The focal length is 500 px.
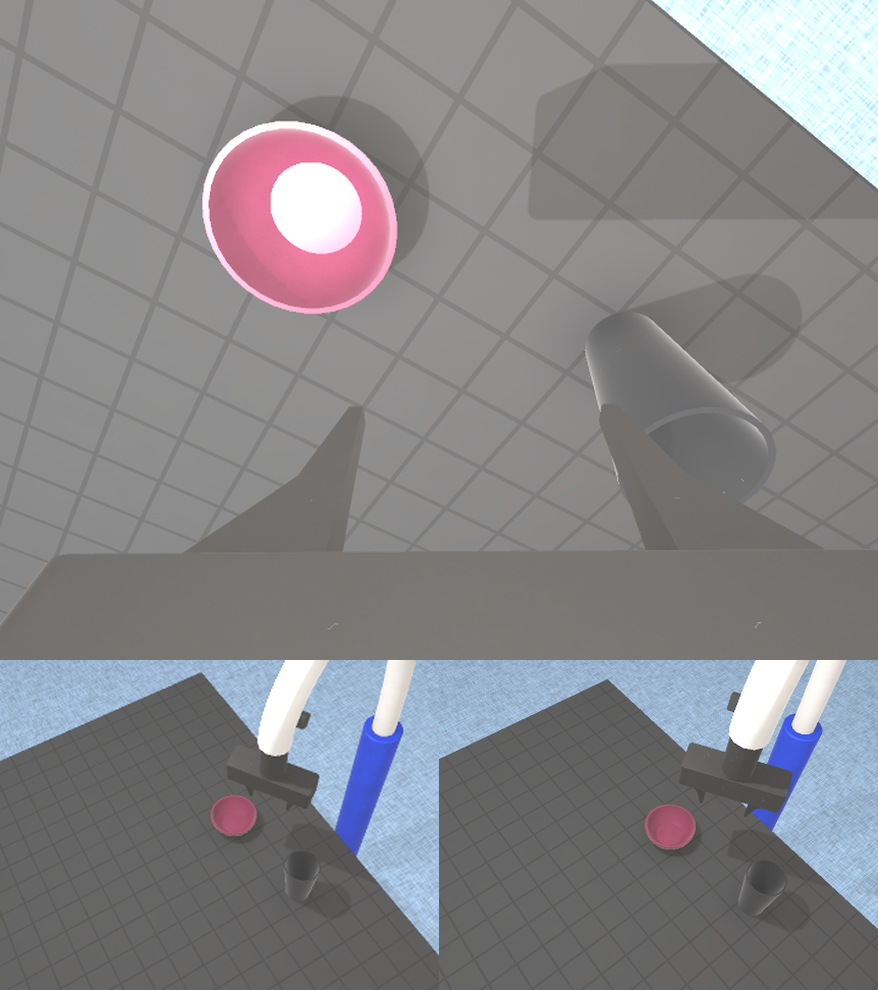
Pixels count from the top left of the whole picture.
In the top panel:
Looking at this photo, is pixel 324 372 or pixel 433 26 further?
pixel 324 372

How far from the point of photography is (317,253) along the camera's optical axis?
0.939 ft

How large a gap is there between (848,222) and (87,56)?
404 millimetres

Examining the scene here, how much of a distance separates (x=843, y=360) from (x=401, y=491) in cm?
30.5

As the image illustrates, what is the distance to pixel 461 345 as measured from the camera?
0.316 m

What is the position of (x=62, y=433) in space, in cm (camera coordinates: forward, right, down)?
(36.1, -27.1, 7.5)

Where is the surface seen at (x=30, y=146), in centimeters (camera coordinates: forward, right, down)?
(26.8, -21.8, -9.8)

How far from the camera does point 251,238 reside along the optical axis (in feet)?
0.891

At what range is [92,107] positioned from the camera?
0.257 m

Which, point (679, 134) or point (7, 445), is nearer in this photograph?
point (679, 134)

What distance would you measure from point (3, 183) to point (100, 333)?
9.7cm

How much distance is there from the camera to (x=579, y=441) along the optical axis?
13.72 inches

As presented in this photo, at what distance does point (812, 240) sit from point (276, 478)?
378 mm

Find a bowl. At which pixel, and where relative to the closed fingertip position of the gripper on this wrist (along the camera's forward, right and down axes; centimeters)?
(298, 216), offset (13.4, -8.9, -8.6)

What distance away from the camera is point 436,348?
1.042 feet

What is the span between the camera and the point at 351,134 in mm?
259

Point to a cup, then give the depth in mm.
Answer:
[674, 391], 215 mm

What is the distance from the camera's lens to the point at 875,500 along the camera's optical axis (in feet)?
1.197
